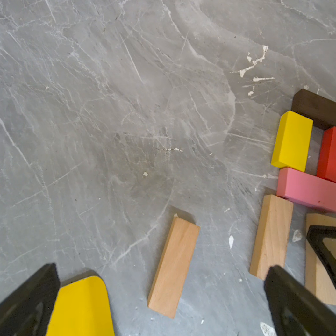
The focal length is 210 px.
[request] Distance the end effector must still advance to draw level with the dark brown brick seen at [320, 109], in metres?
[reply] About 0.182m.
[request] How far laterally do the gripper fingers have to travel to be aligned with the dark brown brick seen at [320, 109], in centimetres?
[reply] Roughly 18.9cm to the right for the dark brown brick seen at [320, 109].
